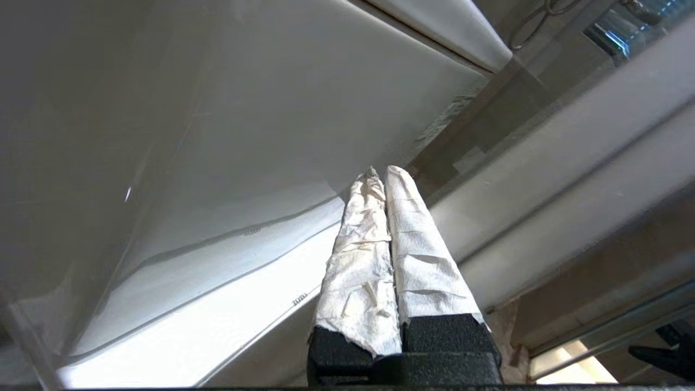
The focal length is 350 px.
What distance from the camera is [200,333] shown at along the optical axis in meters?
0.295

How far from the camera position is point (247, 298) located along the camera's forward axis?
1.099 ft

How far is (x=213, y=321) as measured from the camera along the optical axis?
0.306 m

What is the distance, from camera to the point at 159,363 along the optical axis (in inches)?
10.47

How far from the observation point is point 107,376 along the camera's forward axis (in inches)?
9.74

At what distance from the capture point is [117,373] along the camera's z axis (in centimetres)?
25.0
